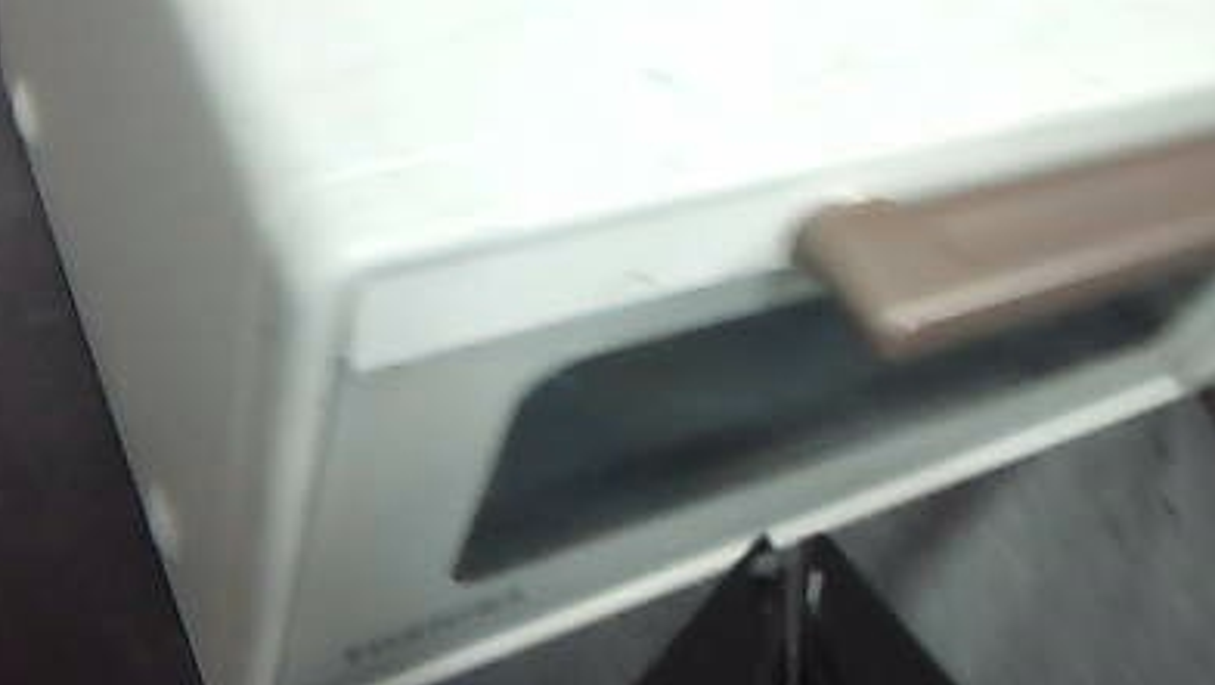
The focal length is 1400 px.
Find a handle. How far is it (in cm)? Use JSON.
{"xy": [946, 271], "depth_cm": 23.5}
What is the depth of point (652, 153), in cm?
21.1
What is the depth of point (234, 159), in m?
0.193
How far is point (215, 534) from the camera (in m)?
0.256
